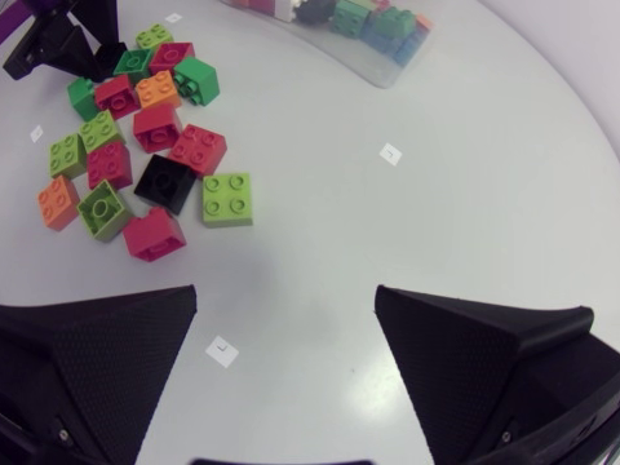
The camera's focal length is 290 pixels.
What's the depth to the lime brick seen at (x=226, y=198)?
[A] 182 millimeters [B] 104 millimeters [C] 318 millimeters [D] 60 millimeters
[A] 182 millimeters
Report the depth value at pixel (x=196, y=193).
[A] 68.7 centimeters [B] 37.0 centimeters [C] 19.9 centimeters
[C] 19.9 centimeters
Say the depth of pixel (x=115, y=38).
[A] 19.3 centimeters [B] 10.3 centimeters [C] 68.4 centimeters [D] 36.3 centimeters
[A] 19.3 centimeters
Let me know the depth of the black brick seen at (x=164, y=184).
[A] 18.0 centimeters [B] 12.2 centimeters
[A] 18.0 centimeters
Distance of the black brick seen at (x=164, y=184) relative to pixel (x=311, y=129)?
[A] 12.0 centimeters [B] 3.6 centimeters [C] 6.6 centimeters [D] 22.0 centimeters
[A] 12.0 centimeters
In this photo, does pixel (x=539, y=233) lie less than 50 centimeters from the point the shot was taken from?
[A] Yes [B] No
[A] Yes
